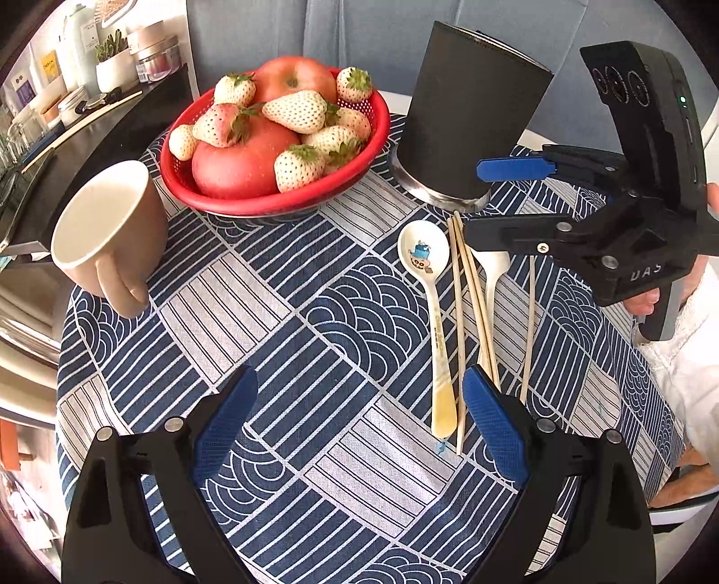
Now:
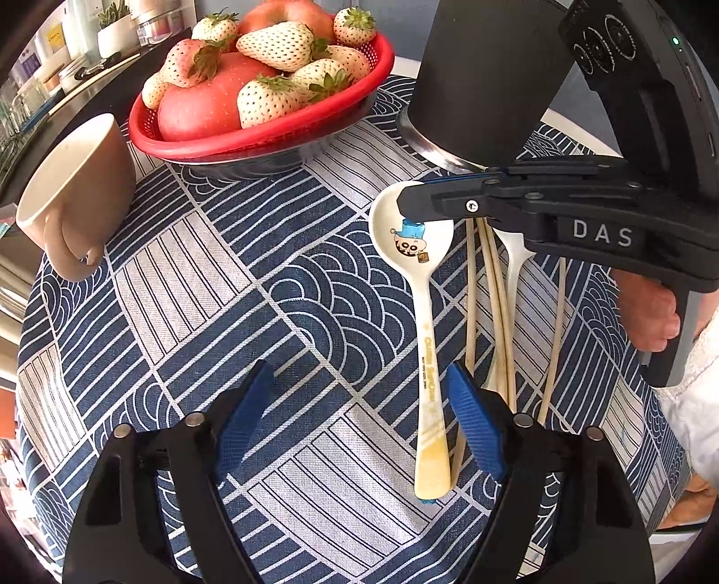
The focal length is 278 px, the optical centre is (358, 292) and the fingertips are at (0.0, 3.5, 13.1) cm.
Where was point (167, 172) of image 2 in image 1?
[194, 215]
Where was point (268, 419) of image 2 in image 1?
[317, 414]
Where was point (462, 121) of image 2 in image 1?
[446, 165]
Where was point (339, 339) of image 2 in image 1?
[364, 349]
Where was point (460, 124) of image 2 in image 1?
[444, 168]
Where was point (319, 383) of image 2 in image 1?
[353, 383]
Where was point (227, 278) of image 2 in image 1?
[269, 309]
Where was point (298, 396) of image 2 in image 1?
[338, 394]
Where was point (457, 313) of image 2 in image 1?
[449, 322]
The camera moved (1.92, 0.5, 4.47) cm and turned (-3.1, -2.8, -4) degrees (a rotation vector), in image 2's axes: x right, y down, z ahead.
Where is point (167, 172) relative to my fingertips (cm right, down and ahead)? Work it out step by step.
Same point in image 1: (194, 215)
Lens distortion: too large to triangulate
Estimated depth: about 16.0 cm
Right of the camera: about -14.6 cm
Down from the camera: about -9.1 cm
From the fingertips = (right, down, depth) - fingertips = (-14.6, -9.1, 16.0) - (0.0, 3.5, 13.1) = (-14.6, -12.6, 2.9) cm
Between the fingers? no
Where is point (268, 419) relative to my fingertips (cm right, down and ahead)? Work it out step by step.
Same point in image 1: (317, 414)
Lens distortion: too large to triangulate
Estimated depth: about 11.1 cm
Right of the camera: about -4.1 cm
Down from the camera: about 5.7 cm
From the fingertips = (right, down, depth) - fingertips = (-4.1, 5.7, 11.1) - (0.0, 3.5, 13.1) = (-4.1, 2.2, -2.0) cm
Between the fingers? maybe
